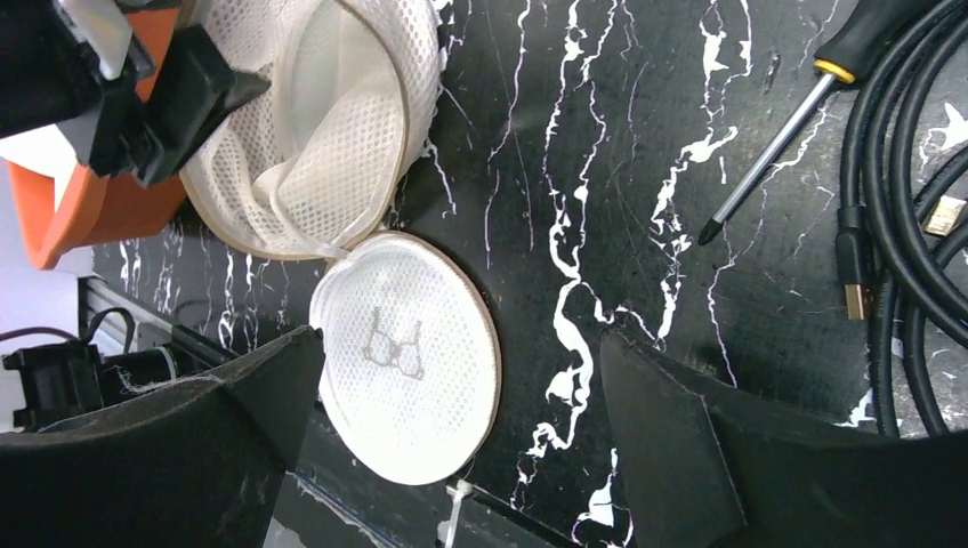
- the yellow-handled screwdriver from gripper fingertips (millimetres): 160
